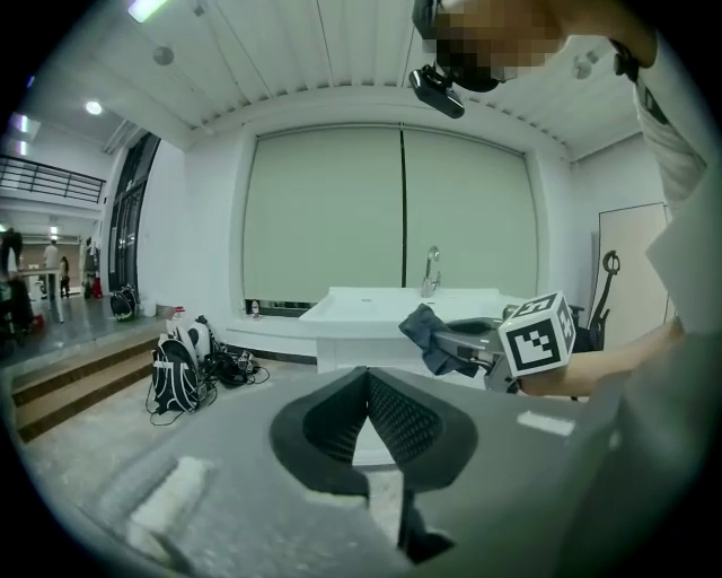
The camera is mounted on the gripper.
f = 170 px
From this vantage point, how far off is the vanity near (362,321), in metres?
0.395 metres
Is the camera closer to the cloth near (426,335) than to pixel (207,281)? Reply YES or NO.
YES
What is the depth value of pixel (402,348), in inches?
17.3 inches
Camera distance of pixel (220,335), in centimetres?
148.0 centimetres
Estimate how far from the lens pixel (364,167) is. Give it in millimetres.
1487 millimetres
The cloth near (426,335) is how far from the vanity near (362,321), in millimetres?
170 millimetres
